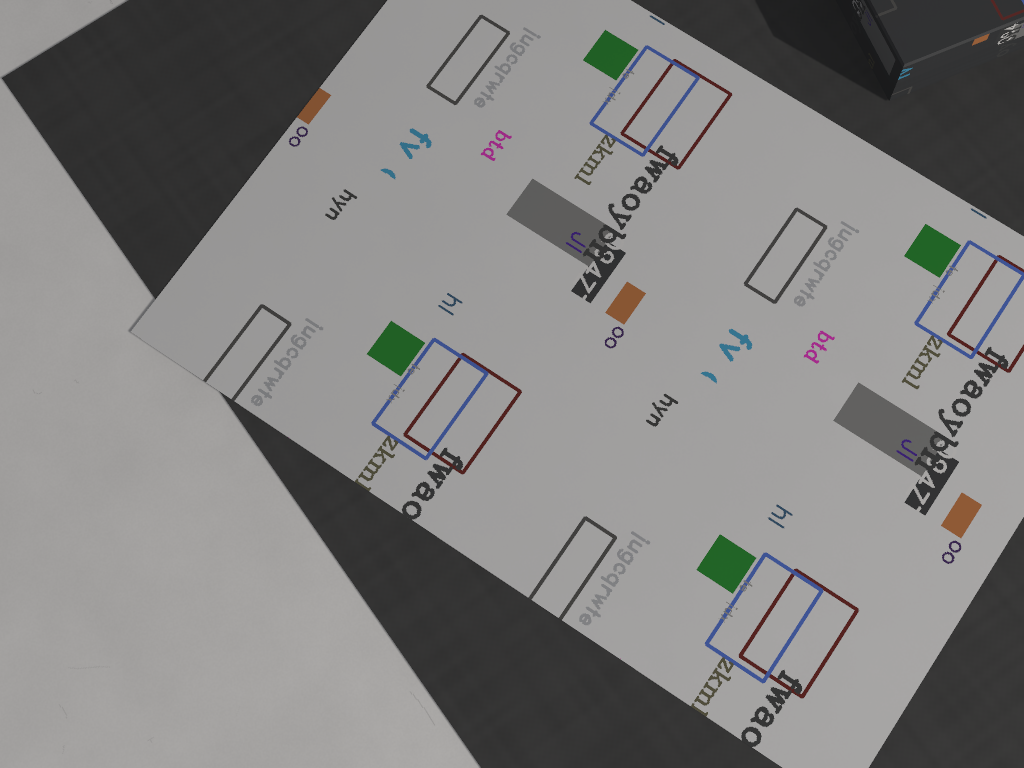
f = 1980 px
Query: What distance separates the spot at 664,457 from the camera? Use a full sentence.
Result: From the viewpoint of this photo, the spot at 664,457 is 693 millimeters away.
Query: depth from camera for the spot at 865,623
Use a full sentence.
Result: From the lens, the spot at 865,623 is about 675 millimeters away.
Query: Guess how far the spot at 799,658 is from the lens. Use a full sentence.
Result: From the look of it, the spot at 799,658 is 672 millimeters from the camera.
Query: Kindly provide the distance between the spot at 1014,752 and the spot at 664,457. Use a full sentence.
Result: The segment joining the spot at 1014,752 and the spot at 664,457 has a length of 153 millimeters.
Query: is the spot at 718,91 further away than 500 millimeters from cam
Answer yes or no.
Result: yes
